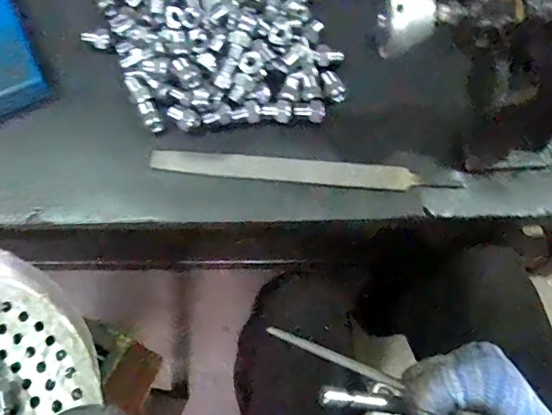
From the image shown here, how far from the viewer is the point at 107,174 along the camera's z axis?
1.561 ft

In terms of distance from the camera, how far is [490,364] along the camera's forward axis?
252mm

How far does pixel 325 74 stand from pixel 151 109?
184 mm

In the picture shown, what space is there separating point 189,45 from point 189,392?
0.695 metres

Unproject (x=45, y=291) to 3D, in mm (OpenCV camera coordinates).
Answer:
(-226, 82, 462)

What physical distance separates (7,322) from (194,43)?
0.340m

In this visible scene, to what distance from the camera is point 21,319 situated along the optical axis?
46.7 centimetres

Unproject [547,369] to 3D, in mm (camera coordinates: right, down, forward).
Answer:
(289, 173, 502)

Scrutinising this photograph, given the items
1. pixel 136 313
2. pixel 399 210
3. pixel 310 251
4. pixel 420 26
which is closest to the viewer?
pixel 420 26

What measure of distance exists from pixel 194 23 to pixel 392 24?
0.852 feet

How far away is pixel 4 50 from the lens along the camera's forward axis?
51.4 centimetres

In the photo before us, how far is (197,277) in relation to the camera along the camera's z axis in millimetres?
998

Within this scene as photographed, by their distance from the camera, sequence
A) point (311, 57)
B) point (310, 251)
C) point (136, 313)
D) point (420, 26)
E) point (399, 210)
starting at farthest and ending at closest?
point (136, 313), point (310, 251), point (311, 57), point (399, 210), point (420, 26)

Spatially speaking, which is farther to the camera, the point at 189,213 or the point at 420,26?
the point at 189,213

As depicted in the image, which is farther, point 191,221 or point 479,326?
point 479,326

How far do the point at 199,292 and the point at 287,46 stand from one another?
2.079 ft

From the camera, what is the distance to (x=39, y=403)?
43.4 centimetres

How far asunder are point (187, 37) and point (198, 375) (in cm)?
68.4

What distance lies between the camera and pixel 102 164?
1.572ft

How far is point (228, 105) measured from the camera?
47.3cm

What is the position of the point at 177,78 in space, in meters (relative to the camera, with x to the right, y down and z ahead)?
(-0.100, -0.131, 0.477)

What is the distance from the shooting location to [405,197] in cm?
44.8

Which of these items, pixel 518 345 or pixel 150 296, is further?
pixel 150 296
